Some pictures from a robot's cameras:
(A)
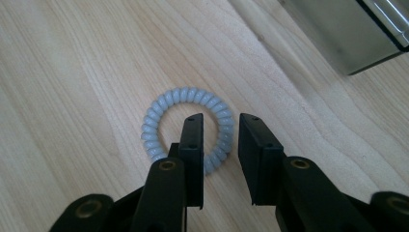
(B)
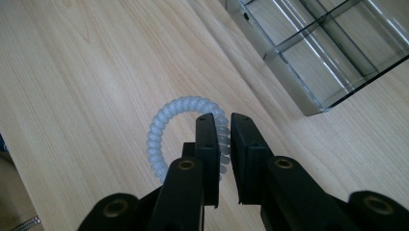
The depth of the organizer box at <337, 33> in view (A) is 0.103 m.
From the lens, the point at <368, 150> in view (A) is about 0.120 m away.
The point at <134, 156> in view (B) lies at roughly 0.194 m from the camera.
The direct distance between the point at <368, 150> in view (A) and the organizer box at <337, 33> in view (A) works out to 0.069 m.
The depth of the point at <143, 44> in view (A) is 0.131 m.
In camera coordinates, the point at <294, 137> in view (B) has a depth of 0.183 m.
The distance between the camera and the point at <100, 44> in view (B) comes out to 0.212 m.
